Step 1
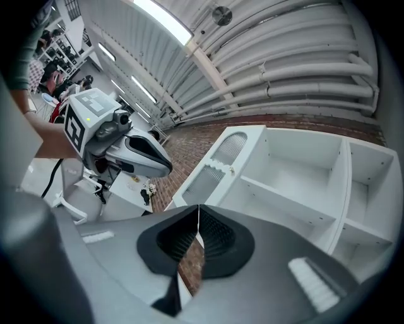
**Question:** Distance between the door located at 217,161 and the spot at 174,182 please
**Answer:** 94.2cm

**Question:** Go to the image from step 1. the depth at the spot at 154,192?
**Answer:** 140.6cm

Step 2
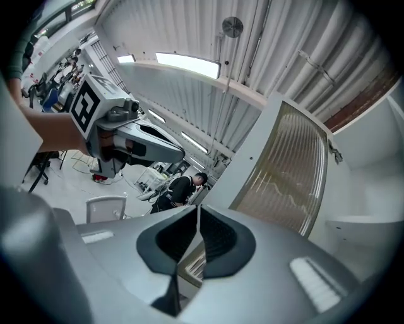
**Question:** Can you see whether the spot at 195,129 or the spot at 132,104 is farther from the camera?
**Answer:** the spot at 195,129

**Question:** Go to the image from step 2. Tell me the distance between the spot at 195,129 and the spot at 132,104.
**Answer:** 312.4cm

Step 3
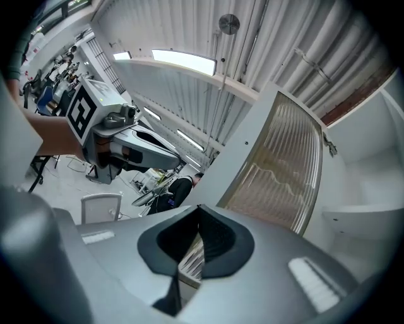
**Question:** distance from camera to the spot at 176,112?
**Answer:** 301.8cm

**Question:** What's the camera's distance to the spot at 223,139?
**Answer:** 265.5cm

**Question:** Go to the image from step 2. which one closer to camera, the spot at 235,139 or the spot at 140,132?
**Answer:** the spot at 140,132

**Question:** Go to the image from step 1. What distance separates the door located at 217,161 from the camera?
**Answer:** 54.1cm

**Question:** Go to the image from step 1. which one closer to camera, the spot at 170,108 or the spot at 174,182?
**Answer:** the spot at 174,182

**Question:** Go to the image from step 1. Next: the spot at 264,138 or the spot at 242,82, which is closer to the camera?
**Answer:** the spot at 264,138

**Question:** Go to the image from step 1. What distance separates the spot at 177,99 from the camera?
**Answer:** 255.9cm

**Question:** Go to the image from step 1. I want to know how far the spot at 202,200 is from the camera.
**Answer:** 44.4cm

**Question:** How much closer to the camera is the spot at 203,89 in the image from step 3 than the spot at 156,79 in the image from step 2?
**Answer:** 48.4cm

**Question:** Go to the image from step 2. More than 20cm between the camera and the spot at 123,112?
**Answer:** no

